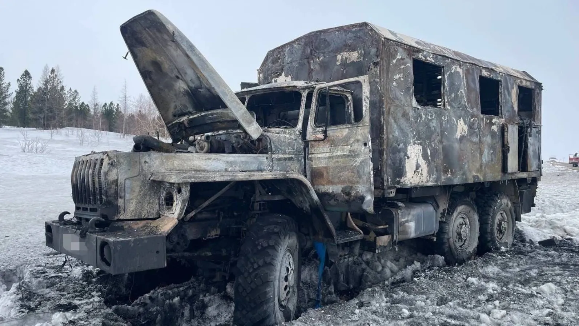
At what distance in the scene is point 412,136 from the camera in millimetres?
5621

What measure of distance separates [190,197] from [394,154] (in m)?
2.81

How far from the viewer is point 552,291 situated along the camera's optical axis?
16.0 ft

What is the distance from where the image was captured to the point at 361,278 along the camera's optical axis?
5.84 m

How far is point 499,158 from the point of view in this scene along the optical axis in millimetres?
7438

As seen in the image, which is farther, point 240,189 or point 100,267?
point 240,189

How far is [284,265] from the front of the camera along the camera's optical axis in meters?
4.05

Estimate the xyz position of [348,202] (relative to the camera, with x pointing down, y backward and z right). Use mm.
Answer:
(458, -4785, 686)

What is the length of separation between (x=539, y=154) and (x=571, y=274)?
3.69 meters

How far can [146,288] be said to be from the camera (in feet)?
15.5

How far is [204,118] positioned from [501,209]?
6.07 metres

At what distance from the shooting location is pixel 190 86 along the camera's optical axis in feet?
15.2

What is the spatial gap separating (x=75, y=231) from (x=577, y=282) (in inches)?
232

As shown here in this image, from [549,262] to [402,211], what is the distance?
9.50 feet

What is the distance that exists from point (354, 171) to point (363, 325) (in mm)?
1692

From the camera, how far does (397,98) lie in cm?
545

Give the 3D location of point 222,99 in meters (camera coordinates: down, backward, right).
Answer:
(-0.60, -3.86, -0.63)

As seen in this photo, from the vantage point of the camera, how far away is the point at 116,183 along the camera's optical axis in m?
3.24

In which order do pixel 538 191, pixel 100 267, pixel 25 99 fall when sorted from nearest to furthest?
pixel 100 267 → pixel 538 191 → pixel 25 99

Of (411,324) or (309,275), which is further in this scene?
(309,275)

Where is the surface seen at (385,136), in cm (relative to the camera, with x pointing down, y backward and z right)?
(-34, -521, 122)

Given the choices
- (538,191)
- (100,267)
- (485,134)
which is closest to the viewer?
(100,267)

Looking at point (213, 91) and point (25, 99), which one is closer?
point (213, 91)
